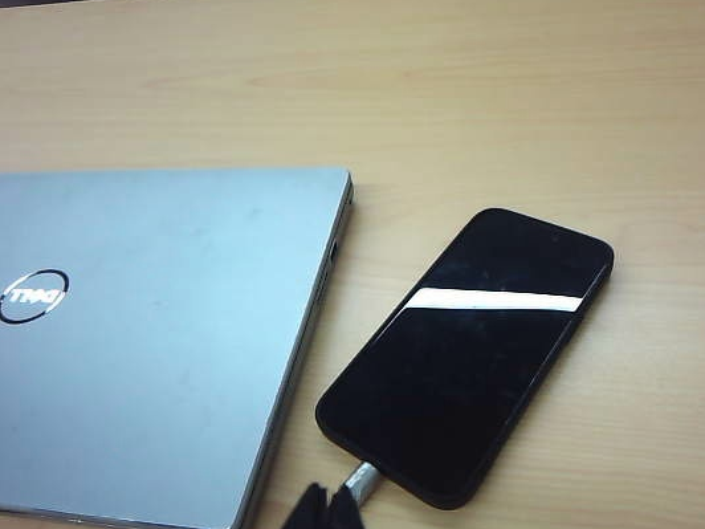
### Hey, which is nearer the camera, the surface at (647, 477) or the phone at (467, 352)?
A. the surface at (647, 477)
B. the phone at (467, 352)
A

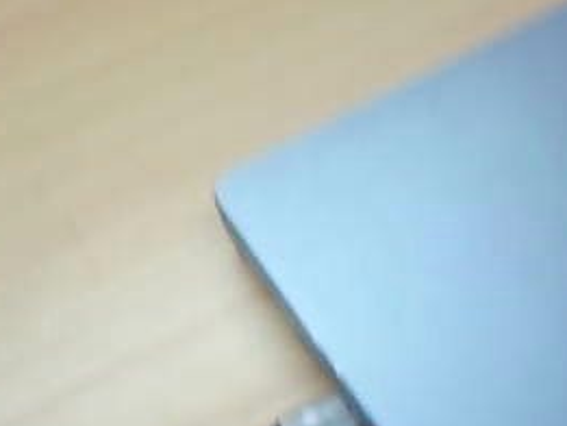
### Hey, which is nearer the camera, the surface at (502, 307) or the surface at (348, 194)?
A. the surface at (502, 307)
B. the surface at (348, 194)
A

